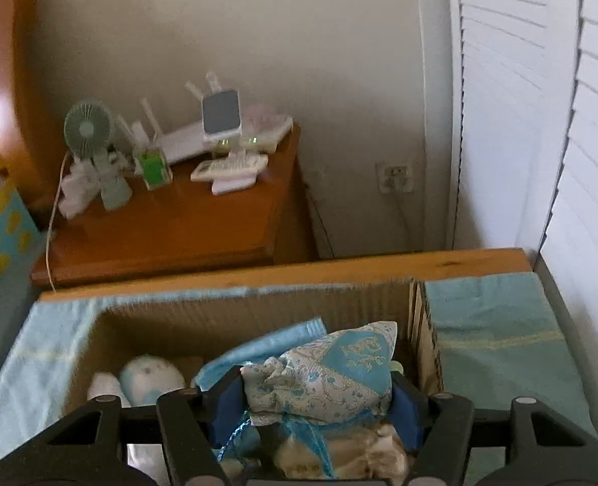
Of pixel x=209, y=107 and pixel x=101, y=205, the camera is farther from pixel x=101, y=205.
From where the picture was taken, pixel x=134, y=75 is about 736 mm away.
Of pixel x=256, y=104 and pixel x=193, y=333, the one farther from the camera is pixel x=256, y=104.
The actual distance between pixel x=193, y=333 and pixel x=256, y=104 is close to 623 mm.
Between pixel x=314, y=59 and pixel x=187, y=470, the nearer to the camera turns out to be pixel x=187, y=470.
